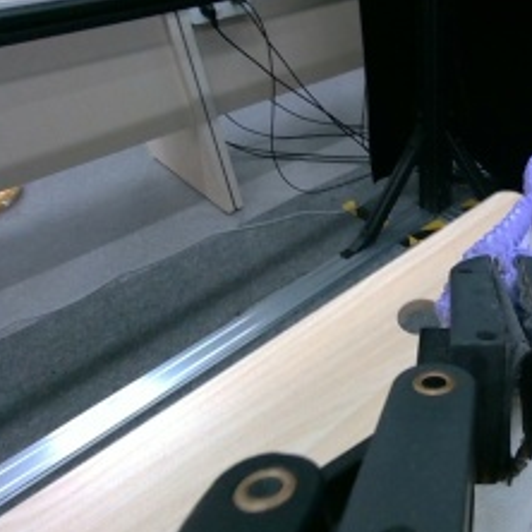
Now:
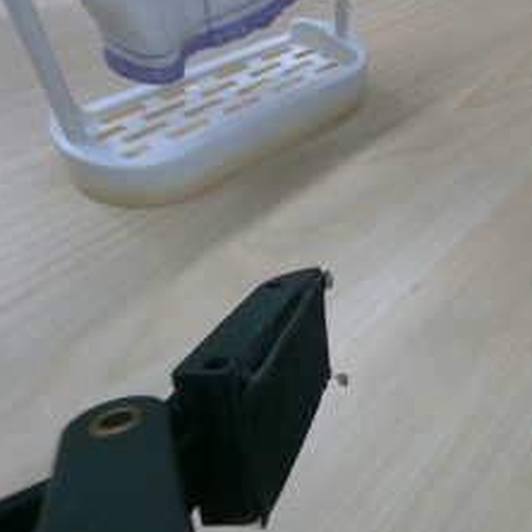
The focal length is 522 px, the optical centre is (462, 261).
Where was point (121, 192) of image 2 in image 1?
out of view
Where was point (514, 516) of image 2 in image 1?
out of view
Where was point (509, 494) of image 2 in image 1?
out of view
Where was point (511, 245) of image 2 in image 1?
out of view
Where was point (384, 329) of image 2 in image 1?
out of view
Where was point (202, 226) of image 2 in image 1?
out of view
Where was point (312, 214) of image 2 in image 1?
out of view
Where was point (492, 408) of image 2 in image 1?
out of view
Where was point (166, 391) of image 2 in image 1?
out of view
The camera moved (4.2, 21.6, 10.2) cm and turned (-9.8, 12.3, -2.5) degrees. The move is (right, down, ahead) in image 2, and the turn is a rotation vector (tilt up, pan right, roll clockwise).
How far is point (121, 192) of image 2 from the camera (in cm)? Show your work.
Match in image 1: out of view, so can't triangulate
Estimated depth ≈ 22.2 cm
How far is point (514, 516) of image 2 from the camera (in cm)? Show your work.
Match in image 1: out of view, so can't triangulate
Estimated depth ≈ 18.3 cm
